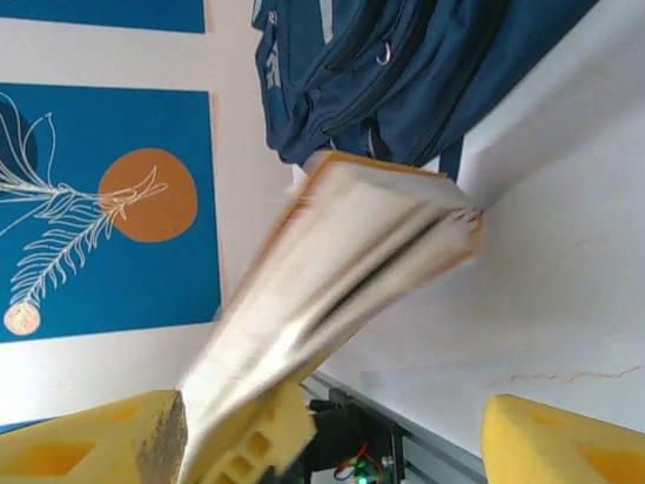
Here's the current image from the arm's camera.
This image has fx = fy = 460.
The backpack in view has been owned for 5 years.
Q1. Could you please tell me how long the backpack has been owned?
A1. 5 years

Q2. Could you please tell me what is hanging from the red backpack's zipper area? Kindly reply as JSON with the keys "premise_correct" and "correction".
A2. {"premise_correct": false, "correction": "The backpack is navy blue, not red."}

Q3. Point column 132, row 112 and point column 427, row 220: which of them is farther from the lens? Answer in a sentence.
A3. In terms of distance to the camera, between point column 132, row 112 and point column 427, row 220 the larger belongs to point column 132, row 112.

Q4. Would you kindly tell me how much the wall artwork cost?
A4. Sorry, the photo can't show that.

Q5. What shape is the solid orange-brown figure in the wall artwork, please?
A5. A circle

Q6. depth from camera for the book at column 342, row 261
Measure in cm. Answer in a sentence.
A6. From where the picture was taken, the book at column 342, row 261 is about 12.4 cm away.

